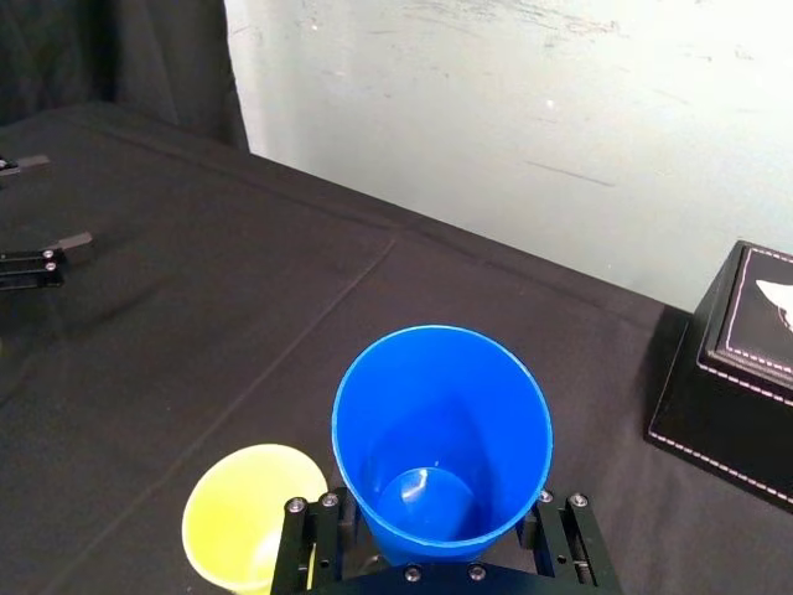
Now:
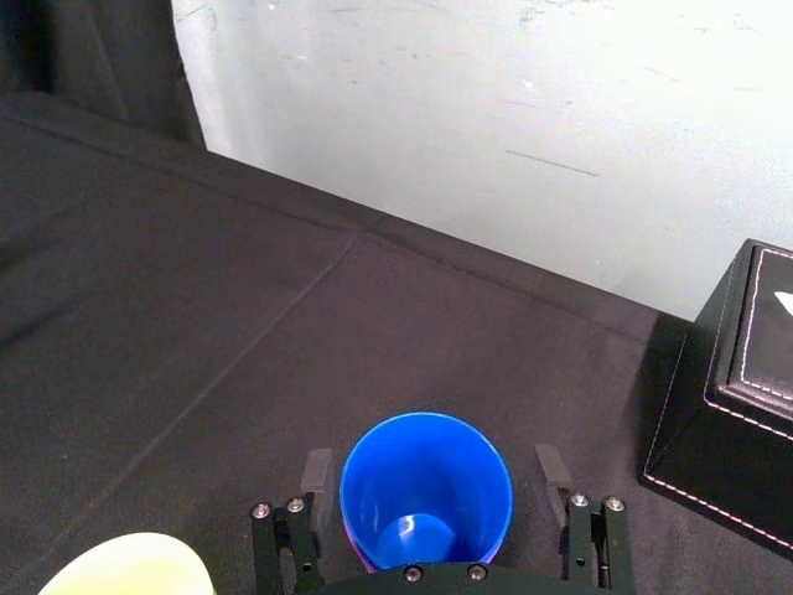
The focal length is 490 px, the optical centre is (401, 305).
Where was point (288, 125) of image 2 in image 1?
[324, 135]
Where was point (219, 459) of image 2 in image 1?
[295, 413]
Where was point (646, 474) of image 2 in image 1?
[650, 431]
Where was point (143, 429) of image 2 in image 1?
[229, 388]
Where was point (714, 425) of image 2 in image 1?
[705, 386]
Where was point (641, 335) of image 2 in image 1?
[648, 323]
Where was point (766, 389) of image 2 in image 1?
[745, 355]
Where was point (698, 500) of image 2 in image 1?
[692, 452]
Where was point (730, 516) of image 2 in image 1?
[719, 465]
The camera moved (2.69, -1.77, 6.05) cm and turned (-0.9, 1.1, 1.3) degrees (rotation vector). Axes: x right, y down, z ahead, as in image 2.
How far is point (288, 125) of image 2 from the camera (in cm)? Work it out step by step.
Match in image 1: (324, 135)
Lens distortion: small
With the camera's turn undone = (324, 135) rotated by (0.9, -1.1, -1.3) degrees = (310, 128)
Disparity in x = 310 - 288 = 22 px
Pixels from centre = 310 - 401 = -91 px
Depth = (focal length * move right - pixels from centre * move ahead) / disparity = (490 * 2.69 - (-91) * 6.05) / 22 = (1318.1 - (-550.55)) / 22 = 1868.65 / 22 = 84.9 cm
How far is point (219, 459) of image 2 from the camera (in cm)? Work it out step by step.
Match in image 1: (295, 413)
Lens distortion: small
With the camera's turn undone = (295, 413) rotated by (0.9, -1.1, -1.3) degrees = (288, 408)
Disparity in x = 288 - 219 = 69 px
Pixels from centre = 288 - 401 = -113 px
Depth = (focal length * move right - pixels from centre * move ahead) / disparity = (490 * 2.69 - (-113) * 6.05) / 69 = (1318.1 - (-683.65)) / 69 = 2001.75 / 69 = 29.0 cm
